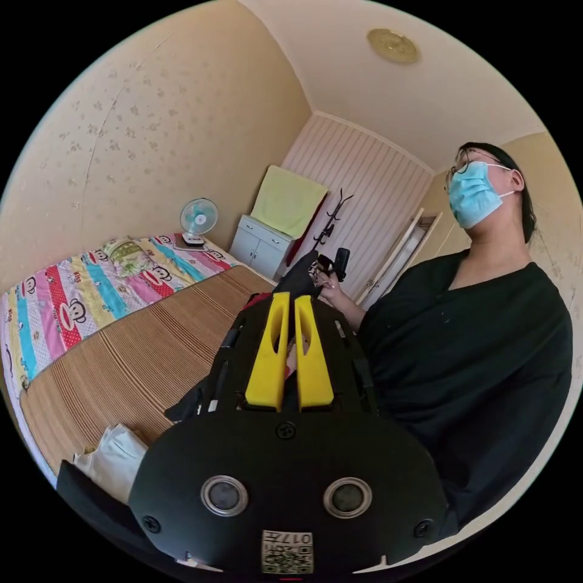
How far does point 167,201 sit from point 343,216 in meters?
2.287

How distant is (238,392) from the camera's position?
63mm

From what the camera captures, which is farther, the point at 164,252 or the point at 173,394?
the point at 164,252

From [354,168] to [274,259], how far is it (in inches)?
74.70

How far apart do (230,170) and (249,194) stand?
64.0 cm

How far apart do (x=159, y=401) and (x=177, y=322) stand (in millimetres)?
440

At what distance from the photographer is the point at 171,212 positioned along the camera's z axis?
1257mm

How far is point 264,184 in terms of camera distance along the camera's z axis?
2.210 m

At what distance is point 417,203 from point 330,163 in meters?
1.488

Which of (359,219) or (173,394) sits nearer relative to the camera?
(173,394)

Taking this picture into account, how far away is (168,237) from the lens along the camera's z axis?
133.4cm

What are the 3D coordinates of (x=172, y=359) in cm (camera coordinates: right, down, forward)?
(-54.7, 27.9, 63.2)

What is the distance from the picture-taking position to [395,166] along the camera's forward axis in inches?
74.59

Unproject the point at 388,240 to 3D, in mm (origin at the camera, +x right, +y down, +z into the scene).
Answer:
(1473, -884, 2336)

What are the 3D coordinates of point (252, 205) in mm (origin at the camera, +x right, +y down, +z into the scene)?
(-645, -1456, 2439)

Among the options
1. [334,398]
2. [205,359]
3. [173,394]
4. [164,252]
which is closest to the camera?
[334,398]

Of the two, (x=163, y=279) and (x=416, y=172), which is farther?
(x=416, y=172)

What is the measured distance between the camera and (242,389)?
0.208 feet

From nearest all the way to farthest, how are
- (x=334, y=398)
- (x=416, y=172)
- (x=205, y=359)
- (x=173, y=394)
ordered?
1. (x=334, y=398)
2. (x=173, y=394)
3. (x=205, y=359)
4. (x=416, y=172)

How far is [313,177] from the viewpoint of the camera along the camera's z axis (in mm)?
2285

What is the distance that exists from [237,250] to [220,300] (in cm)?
159.8

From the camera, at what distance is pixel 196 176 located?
4.070ft

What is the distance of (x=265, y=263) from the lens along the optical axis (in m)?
2.442
